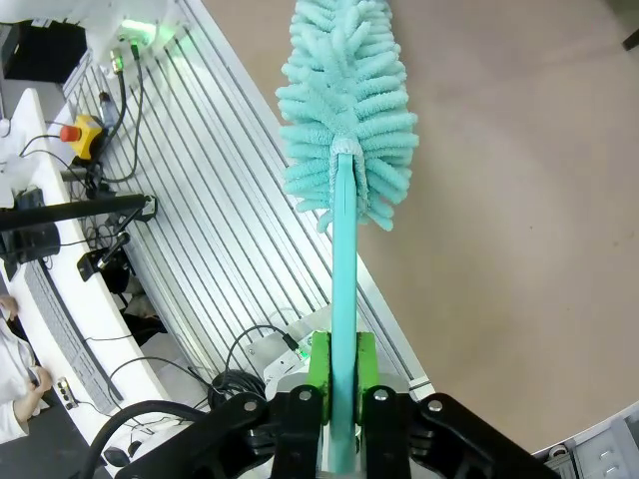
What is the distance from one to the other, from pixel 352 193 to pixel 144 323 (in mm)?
722

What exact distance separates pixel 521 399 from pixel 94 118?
94.9 cm

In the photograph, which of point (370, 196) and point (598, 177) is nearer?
point (370, 196)

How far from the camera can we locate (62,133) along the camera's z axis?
609mm

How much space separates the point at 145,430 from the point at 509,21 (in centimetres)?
95.0

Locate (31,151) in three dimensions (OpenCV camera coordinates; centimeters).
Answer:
(-68.3, -23.2, 64.6)

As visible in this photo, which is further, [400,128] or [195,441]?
[400,128]

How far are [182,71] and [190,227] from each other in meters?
0.298

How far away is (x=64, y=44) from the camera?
1.404 m

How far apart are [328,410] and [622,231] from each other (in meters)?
0.369

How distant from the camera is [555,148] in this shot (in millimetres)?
300

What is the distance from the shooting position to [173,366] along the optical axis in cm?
70.2

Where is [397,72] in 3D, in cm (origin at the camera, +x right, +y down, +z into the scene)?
(4.5, -9.8, 18.1)

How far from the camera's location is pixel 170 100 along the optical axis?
611 millimetres

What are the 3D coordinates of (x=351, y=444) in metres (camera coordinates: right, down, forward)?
(0.013, 0.071, 0.118)

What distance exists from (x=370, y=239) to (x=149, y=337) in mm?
563

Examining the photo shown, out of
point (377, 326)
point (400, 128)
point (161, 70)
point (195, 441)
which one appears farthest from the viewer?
point (161, 70)

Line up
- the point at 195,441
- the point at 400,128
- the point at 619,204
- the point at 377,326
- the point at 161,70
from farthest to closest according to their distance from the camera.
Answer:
the point at 161,70
the point at 377,326
the point at 619,204
the point at 400,128
the point at 195,441

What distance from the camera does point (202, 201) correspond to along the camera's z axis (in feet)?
2.051

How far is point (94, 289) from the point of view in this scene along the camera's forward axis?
2.113ft

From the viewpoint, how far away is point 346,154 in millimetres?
146

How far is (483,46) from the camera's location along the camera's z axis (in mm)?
303

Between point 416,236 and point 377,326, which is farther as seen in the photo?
point 377,326
